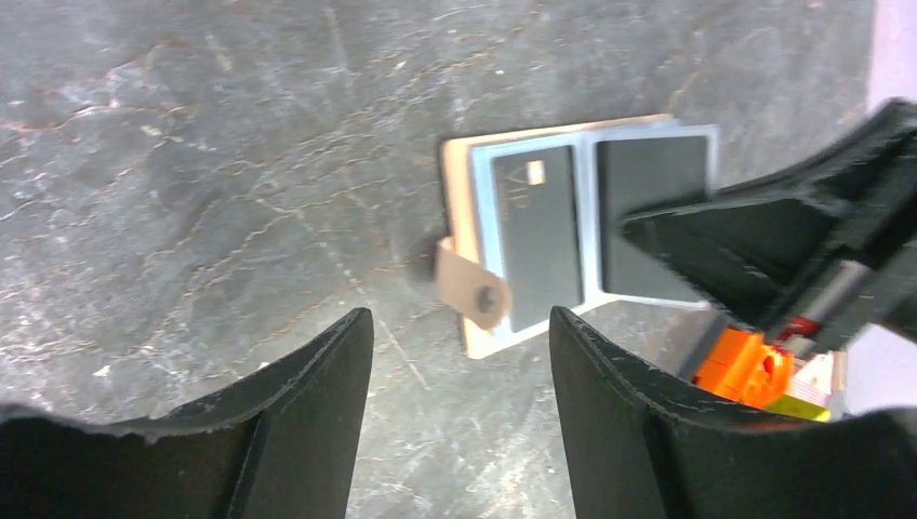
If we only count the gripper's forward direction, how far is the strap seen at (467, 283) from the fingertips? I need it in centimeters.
3.3 centimeters
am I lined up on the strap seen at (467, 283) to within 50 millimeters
yes
